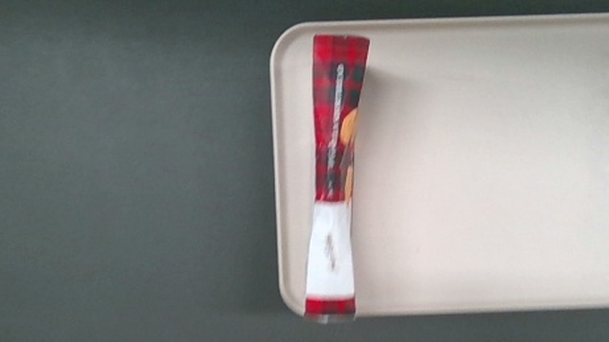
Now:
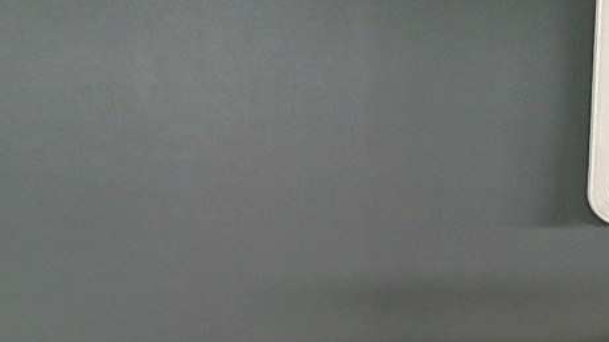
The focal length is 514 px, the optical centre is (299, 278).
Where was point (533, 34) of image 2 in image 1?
[218, 125]
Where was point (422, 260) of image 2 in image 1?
[124, 339]
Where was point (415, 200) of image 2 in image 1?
[113, 279]
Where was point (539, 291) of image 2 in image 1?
out of view
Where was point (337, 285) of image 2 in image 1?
out of view
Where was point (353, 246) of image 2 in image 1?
[55, 321]
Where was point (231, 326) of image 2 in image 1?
out of view
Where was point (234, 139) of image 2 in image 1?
out of view
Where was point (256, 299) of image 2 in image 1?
out of view
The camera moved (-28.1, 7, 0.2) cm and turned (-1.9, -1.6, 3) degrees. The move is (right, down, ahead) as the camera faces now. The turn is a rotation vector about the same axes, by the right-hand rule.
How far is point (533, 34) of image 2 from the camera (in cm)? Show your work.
In image 1: (218, 125)
Lens distortion: small
Without the rotation = (218, 125) rotated by (1.9, 1.6, -3) degrees = (224, 111)
Parallax in x = 224 − 533 = -309 px
Pixels from centre = 224 − 299 = -75 px
Depth = (focal length × move right − pixels from centre × move ahead) ÷ parallax = (514 × (-28.1) − (-75) × 0.2) ÷ (-309) = (-14443.4 − (-15)) ÷ (-309) = -14428.4 ÷ (-309) = 46.7 cm
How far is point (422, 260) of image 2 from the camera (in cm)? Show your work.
In image 1: (124, 339)
Lens distortion: small
Without the rotation = (124, 339) rotated by (1.9, 1.6, -3) degrees = (143, 330)
Parallax in x = 143 − 422 = -279 px
Pixels from centre = 143 − 299 = -156 px
Depth = (focal length × move right − pixels from centre × move ahead) ÷ parallax = (514 × (-28.1) − (-156) × 0.2) ÷ (-279) = (-14443.4 − (-31.2)) ÷ (-279) = -14412.2 ÷ (-279) = 51.7 cm
